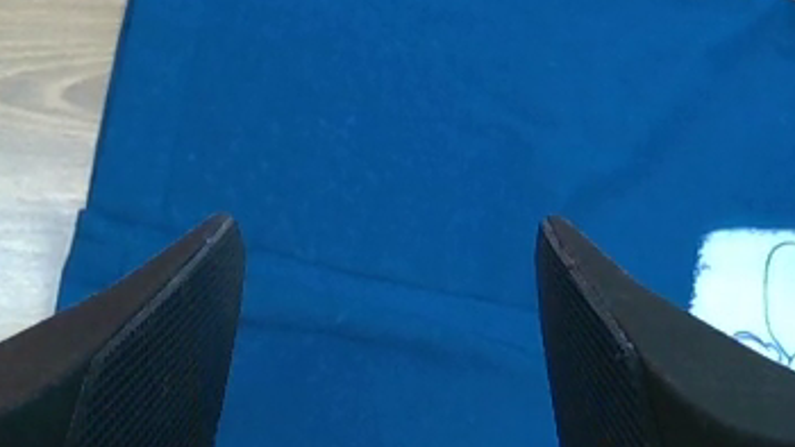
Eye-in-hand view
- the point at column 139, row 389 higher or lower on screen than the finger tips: Lower.
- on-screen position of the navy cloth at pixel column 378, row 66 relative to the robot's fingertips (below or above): Above.
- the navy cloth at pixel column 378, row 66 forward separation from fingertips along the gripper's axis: 17.5 centimetres.
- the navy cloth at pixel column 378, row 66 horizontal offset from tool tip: Left: 1.2 centimetres.
